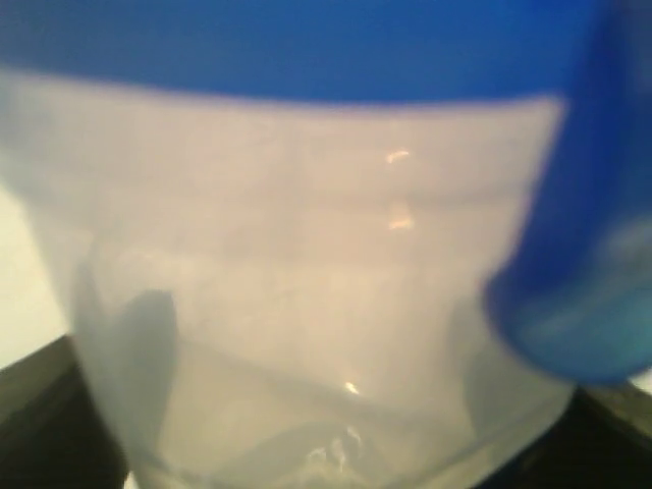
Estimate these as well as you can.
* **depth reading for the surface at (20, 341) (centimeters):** 22
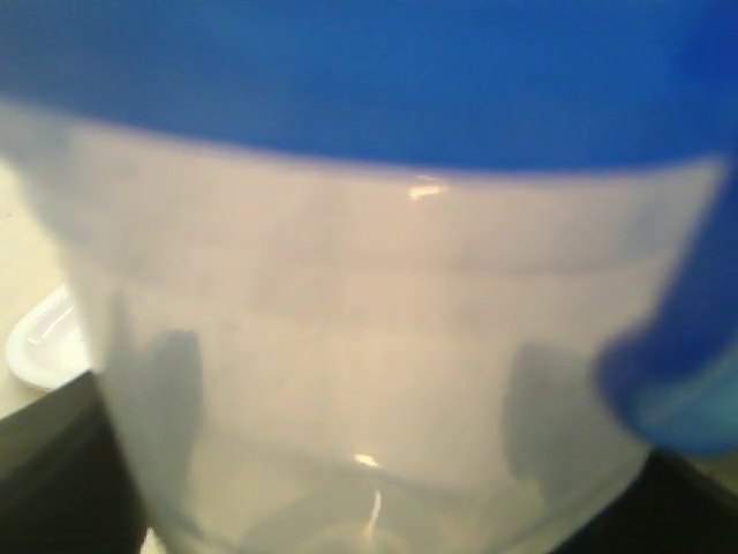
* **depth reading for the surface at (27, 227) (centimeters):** 32
